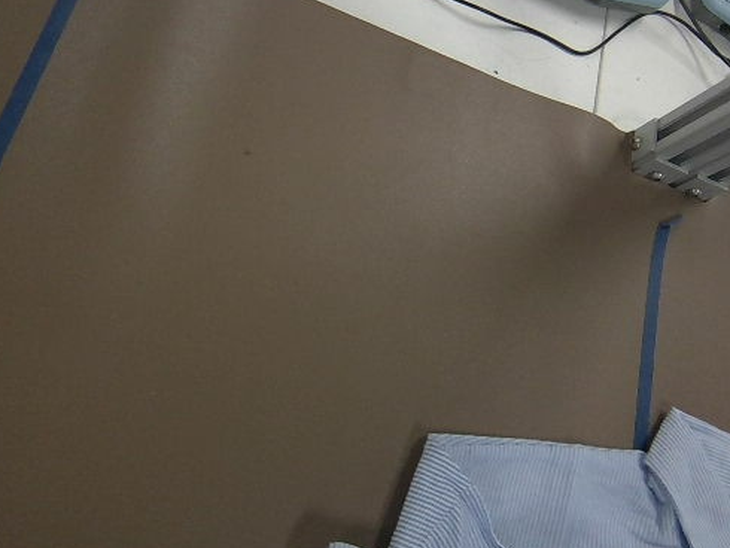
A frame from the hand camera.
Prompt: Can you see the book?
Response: No.

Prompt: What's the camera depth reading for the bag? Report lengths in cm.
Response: Not in frame.

